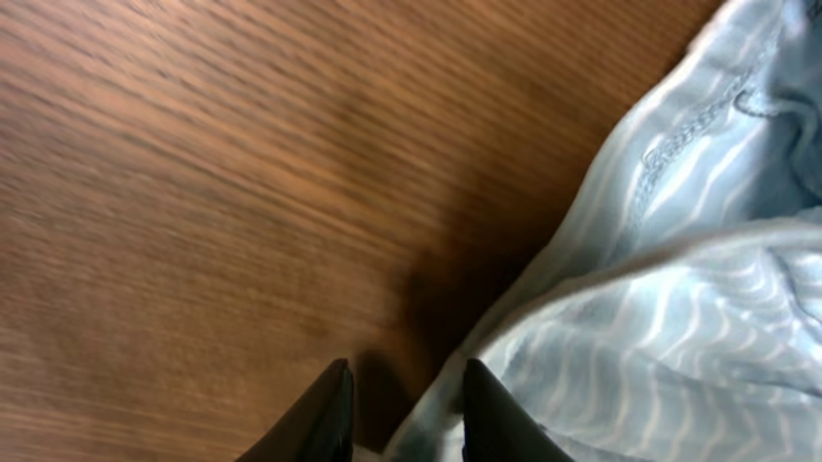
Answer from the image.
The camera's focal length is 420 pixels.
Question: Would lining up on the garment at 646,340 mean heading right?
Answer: Yes.

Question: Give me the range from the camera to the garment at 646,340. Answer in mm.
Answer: About 124 millimetres.

